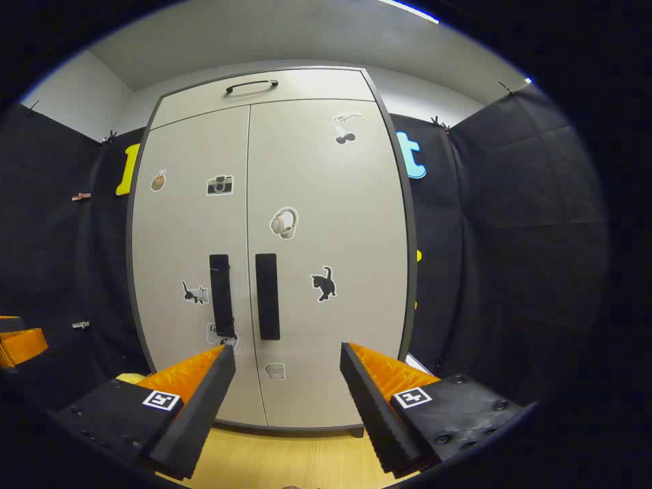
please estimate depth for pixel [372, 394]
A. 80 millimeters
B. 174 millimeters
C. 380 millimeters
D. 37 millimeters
A. 80 millimeters
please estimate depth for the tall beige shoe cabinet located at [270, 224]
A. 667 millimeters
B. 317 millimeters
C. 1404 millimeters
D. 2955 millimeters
B. 317 millimeters
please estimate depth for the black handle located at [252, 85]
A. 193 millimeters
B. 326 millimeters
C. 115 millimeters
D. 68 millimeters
B. 326 millimeters
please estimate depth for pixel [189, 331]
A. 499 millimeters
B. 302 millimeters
B. 302 millimeters
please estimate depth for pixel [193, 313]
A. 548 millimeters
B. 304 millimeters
B. 304 millimeters
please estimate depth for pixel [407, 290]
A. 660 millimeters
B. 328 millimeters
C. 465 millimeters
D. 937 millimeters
B. 328 millimeters
